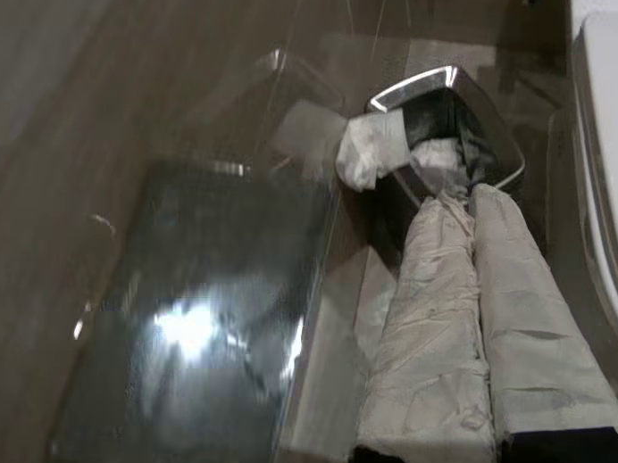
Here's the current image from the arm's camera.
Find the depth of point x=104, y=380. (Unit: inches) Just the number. 12.0
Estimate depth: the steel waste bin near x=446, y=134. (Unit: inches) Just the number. 37.7
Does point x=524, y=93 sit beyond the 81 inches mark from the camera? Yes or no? no
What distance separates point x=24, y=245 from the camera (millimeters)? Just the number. 266
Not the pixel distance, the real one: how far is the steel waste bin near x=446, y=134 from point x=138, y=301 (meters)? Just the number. 0.741
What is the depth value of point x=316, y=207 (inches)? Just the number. 12.8
